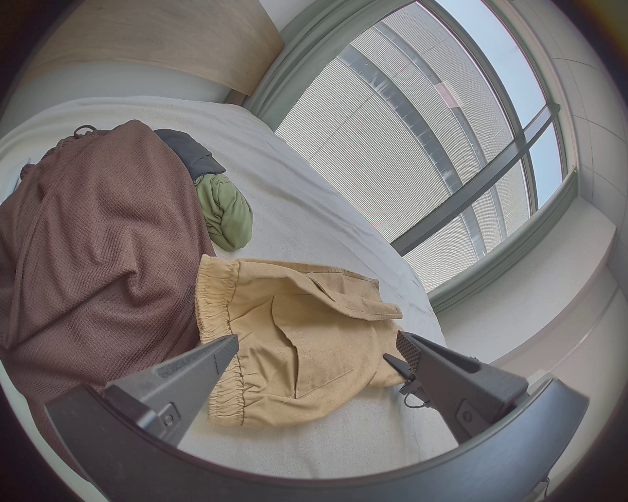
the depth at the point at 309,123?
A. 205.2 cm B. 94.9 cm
B
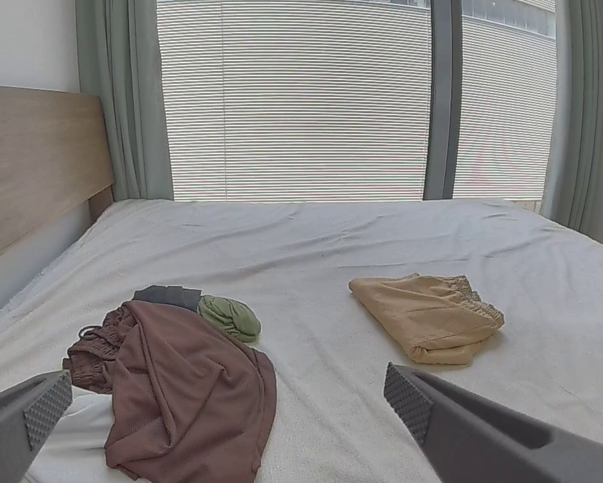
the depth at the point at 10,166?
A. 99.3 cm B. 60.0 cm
B
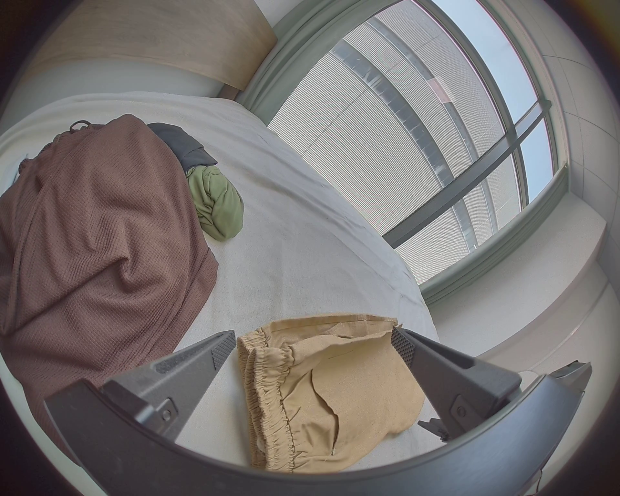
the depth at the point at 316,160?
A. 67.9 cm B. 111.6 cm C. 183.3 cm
B
